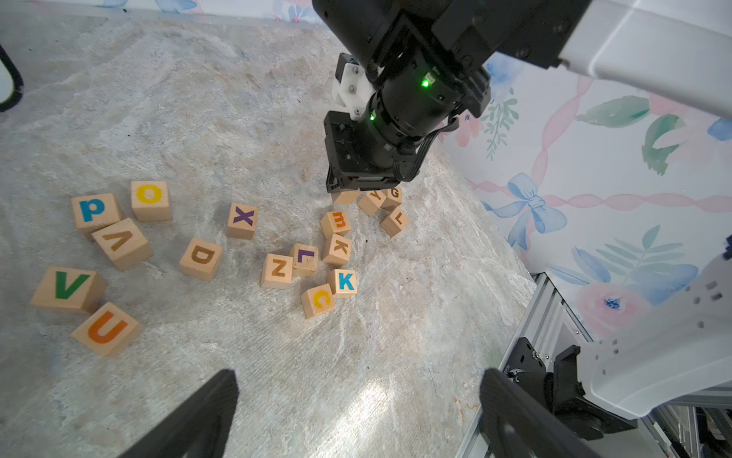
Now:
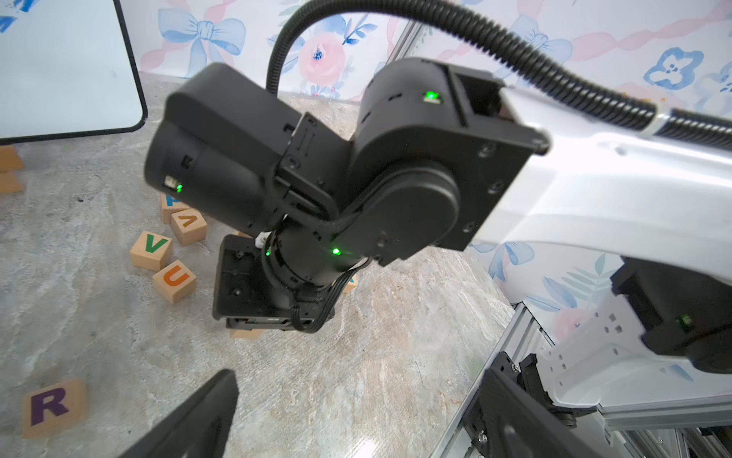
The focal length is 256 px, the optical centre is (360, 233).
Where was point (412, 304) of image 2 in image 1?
[424, 298]
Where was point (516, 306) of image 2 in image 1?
[537, 277]
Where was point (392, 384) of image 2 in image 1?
[401, 402]
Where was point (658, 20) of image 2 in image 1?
out of view
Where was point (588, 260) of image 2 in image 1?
[634, 233]
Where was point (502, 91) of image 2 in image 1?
moved
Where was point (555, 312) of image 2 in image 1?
[582, 285]
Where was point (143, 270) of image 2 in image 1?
[66, 315]
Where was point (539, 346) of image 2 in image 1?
[561, 323]
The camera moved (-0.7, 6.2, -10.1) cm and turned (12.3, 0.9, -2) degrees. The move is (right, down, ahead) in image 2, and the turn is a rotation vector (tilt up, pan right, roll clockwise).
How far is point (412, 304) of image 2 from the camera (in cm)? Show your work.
In image 1: (424, 298)
Lens distortion: small
Without the rotation = (424, 298) rotated by (-12.3, -0.9, 2) degrees = (421, 363)
Parallax in y = 363 - 304 = 59 px
Pixels from centre = 363 - 233 = 130 px
Depth = (focal length * move down - pixels from centre * move ahead) / parallax = (256 * 6.2 - 130 * (-10.1)) / 59 = (1587.2 - (-1313)) / 59 = 2900.2 / 59 = 49.2 cm
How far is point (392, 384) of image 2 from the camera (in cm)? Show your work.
In image 1: (401, 402)
Lens distortion: small, but non-square pixels can throw off triangulation
Depth ≈ 38.3 cm
